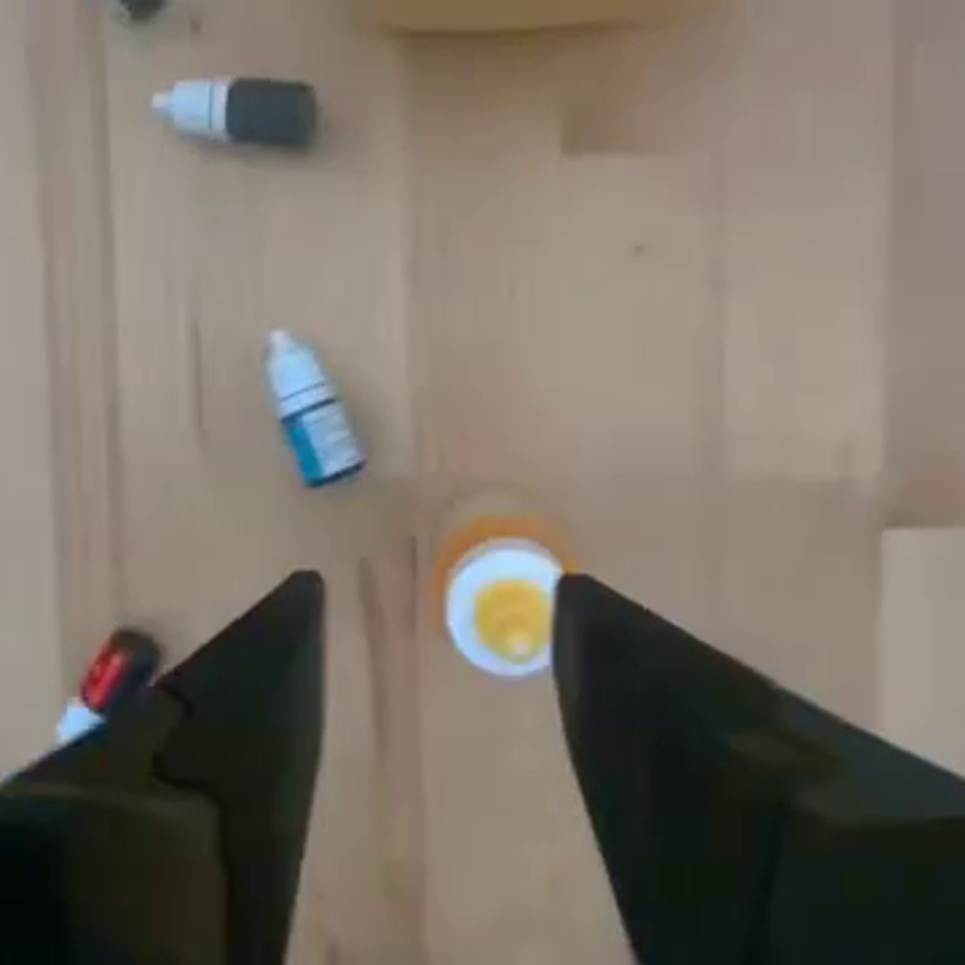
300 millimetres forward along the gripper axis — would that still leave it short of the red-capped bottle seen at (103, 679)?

nope

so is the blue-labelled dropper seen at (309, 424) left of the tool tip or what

yep

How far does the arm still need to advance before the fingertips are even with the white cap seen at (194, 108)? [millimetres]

The approach-axis offset between the TCP and the white cap seen at (194, 108) is 184 millimetres.

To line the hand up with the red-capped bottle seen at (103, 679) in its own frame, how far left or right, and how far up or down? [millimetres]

The alignment correction needed for the red-capped bottle seen at (103, 679) in the end effector's frame is 93 millimetres to the left and 98 millimetres down.

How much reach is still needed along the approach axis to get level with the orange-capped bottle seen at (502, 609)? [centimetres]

The approach depth from the fingertips to the orange-capped bottle seen at (502, 609) is about 5.5 centimetres.

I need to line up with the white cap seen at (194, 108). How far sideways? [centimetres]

Seen from the wrist camera, the white cap seen at (194, 108) is offset from the fingertips by 6.2 centimetres to the left.

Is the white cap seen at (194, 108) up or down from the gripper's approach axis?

For pointing at the white cap seen at (194, 108), the required vertical shift in the gripper's frame is up.

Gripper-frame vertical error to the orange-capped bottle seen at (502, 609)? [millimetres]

The up/down move of the end effector in its own frame that lines it up with the orange-capped bottle seen at (502, 609) is 28 millimetres down.

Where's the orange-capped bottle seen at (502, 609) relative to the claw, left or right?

To grasp the orange-capped bottle seen at (502, 609), the jaws have to slide right.

